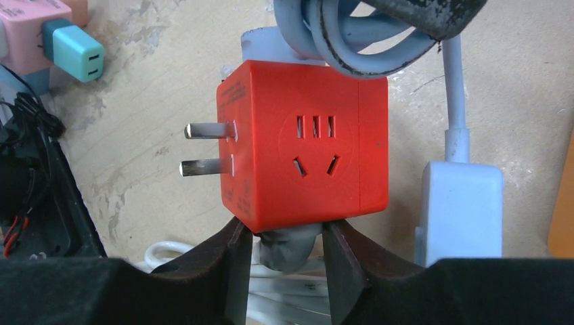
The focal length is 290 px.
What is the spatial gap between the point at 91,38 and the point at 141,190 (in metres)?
0.163

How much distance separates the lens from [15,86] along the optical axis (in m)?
0.313

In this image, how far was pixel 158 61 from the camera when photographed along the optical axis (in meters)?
0.283

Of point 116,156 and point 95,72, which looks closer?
point 116,156

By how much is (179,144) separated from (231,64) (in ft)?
0.265

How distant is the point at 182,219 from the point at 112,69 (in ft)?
0.638

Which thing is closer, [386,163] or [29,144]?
[386,163]

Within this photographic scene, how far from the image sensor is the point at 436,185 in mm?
105

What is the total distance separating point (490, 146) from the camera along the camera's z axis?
6.44 inches

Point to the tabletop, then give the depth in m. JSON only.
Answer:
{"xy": [135, 101], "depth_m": 0.280}

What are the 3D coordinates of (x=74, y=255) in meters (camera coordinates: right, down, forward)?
(-0.190, 0.077, 0.252)

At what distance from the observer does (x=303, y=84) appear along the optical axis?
106 millimetres

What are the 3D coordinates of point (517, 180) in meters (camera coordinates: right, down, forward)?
(0.120, 0.007, 0.155)

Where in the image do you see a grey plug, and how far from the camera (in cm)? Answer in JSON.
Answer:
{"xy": [288, 247], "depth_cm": 12.5}

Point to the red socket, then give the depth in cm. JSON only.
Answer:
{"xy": [304, 156], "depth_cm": 10.8}

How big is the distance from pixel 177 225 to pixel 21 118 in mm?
235

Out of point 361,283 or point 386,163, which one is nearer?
point 361,283

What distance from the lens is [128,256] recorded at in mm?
236

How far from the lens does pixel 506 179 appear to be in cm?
15.6

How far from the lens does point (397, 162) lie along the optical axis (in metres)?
0.180
